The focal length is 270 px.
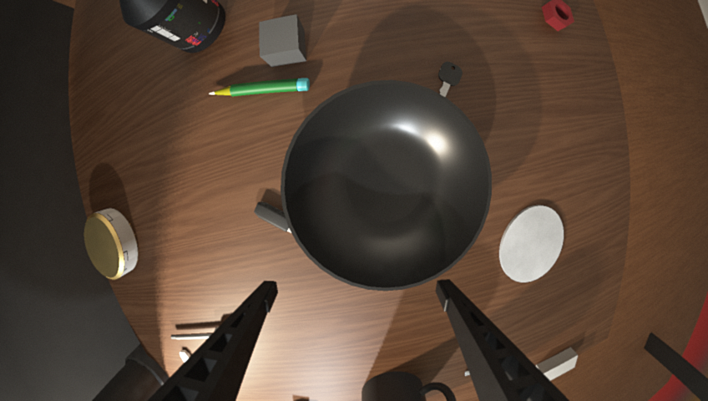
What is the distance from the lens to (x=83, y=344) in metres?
0.244

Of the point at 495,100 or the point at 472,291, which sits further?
the point at 472,291

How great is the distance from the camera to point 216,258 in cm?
26.0

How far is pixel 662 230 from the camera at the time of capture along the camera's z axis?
1.143 m

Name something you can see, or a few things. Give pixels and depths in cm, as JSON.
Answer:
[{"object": "plug", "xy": [271, 215], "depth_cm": 24.0}, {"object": "cube", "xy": [282, 41], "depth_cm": 18.9}, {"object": "bowl", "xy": [386, 185], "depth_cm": 23.7}, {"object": "can", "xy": [111, 243], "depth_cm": 22.5}, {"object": "coaster", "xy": [531, 243], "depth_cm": 24.5}, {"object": "marker", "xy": [265, 87], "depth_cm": 21.7}]

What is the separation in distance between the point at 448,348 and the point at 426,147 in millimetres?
228

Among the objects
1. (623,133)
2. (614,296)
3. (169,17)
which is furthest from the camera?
(614,296)

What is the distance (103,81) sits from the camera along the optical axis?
223mm

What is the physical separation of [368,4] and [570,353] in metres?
0.507

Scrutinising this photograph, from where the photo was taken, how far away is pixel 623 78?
974 millimetres

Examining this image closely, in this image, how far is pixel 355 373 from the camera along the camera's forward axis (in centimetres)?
28.4

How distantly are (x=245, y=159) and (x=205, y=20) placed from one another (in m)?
0.139

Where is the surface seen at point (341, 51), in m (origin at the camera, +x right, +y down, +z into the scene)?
(-0.012, -0.132, 0.220)

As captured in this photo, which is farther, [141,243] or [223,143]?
[141,243]

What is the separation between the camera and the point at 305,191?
220mm

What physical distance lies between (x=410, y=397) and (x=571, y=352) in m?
0.258

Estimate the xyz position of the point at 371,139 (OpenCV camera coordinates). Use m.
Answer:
(0.015, -0.051, 0.230)

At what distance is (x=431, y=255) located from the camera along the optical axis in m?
0.224
